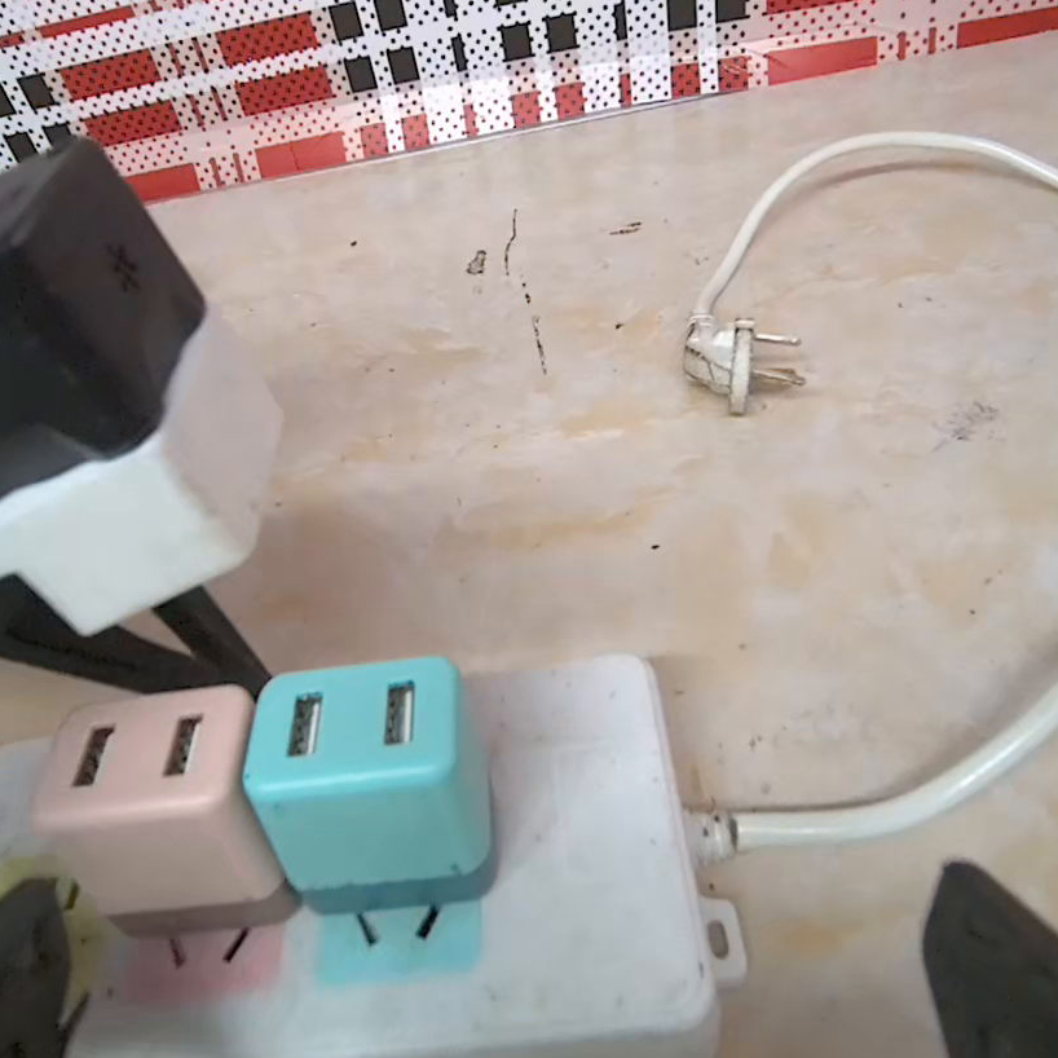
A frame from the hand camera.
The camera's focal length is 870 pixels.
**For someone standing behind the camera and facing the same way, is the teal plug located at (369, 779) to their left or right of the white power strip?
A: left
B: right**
A

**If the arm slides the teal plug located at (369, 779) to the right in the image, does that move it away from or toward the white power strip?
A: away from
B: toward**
B

